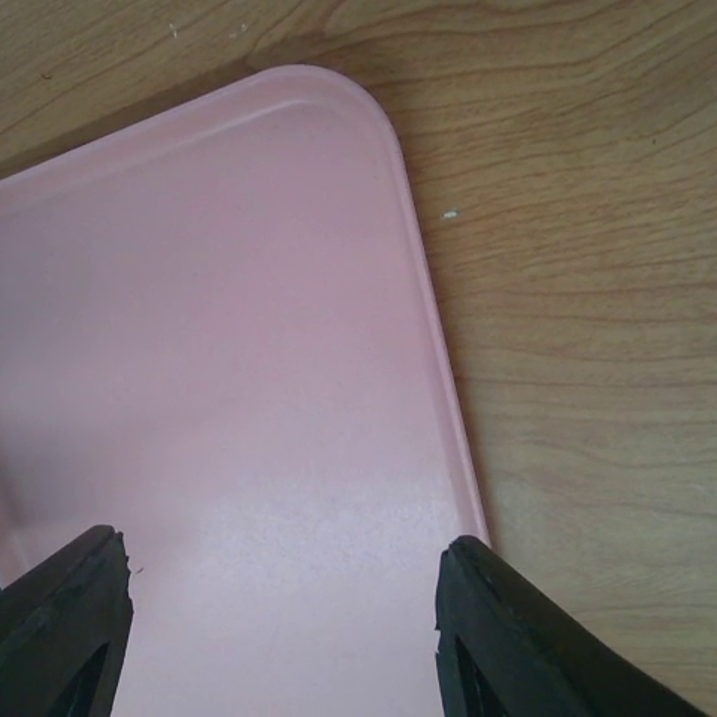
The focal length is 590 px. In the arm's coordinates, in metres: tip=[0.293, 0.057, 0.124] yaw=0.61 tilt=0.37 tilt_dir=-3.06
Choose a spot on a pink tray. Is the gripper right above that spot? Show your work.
Pink tray: pixel (172, 329)
Going straight down, the gripper lands at: (395, 375)
Gap right in the image ≈ -0.084 m
Gap up in the image ≈ 0.010 m
Image right, in the arm's axes = (cos(yaw), sin(yaw)) = (cos(0.61), sin(0.61)) = (0.820, 0.573)
Image up, in the arm's axes = (-sin(yaw), cos(yaw)) = (-0.573, 0.820)
Move = gap right × image right + gap up × image up = -0.084 × (0.820, 0.573) + 0.010 × (-0.573, 0.820) = (-0.075, -0.040) m
Target = tip + move = (0.293, 0.057) + (-0.075, -0.040) = (0.218, 0.017) m
Distance to move = √((-0.075)² + (-0.040)²) = 0.085 m
Lined up (within 0.02 m)? 0.085 ≥ 0.02, so no
